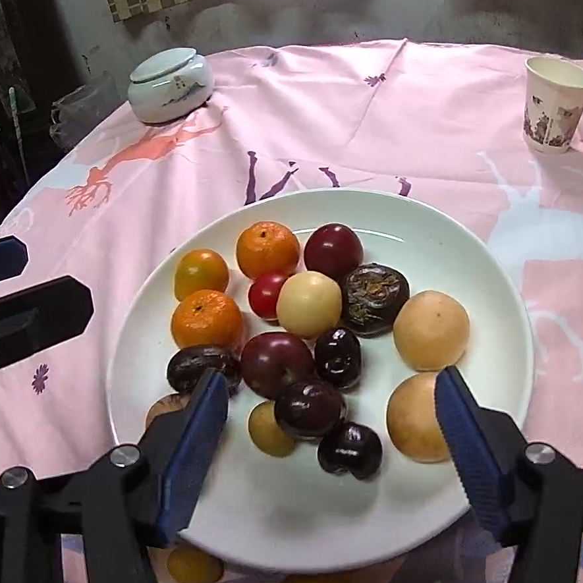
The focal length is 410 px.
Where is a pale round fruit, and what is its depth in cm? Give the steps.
Location: (431, 328)
Opposite edges: (393, 331), (469, 331)
Apparent size = 469 - 393 = 76 px
True size ~ 4.2 cm
Depth = focal length * true size / apparent size = 410 * 4.2 / 76 = 22.7 cm
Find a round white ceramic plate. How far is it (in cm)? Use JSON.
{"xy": [267, 512], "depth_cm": 18.3}
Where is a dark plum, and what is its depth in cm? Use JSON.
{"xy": [351, 450], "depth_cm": 18.2}
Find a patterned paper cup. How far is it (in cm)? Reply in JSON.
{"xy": [560, 87], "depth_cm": 29.1}
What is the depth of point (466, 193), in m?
0.326
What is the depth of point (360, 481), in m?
0.190
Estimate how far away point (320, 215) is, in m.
0.303
